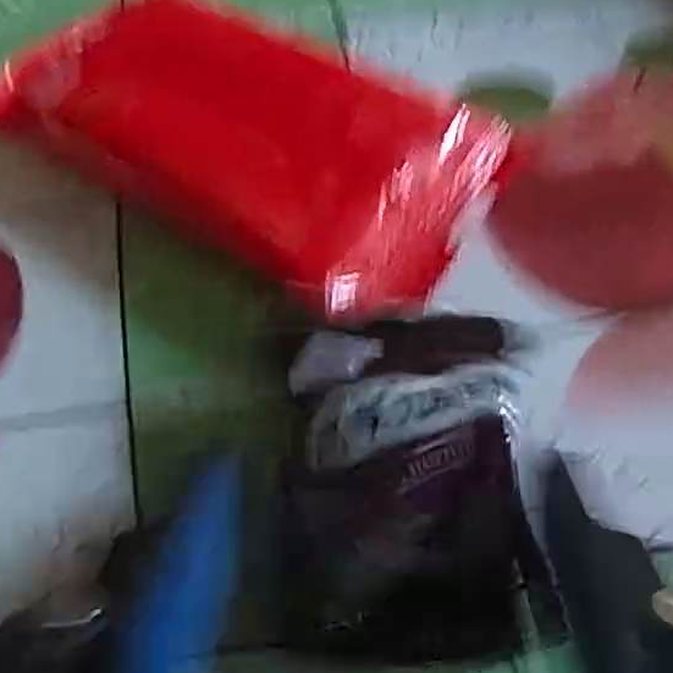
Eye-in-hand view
the dark packet located at (407, 545) width, estimated (inches) = 1.4
estimated depth of the dark packet located at (407, 545) (inches) = 4.1
3D dist the long red packet located at (332, 176) to the dark packet located at (407, 545) (inches) = 2.8
the long red packet located at (332, 176) z distance from camera (inches) = 5.7
